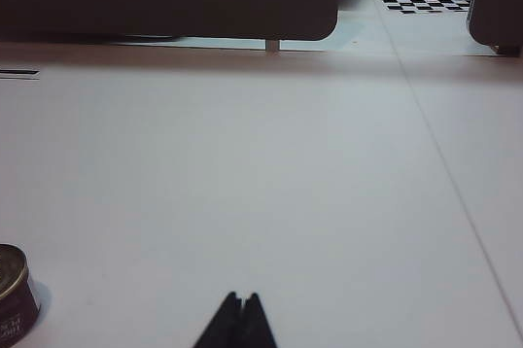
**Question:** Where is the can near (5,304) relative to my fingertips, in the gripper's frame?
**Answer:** 14.7 cm to the left, 12.1 cm down and 9.4 cm forward

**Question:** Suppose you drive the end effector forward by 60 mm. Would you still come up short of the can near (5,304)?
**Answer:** Yes

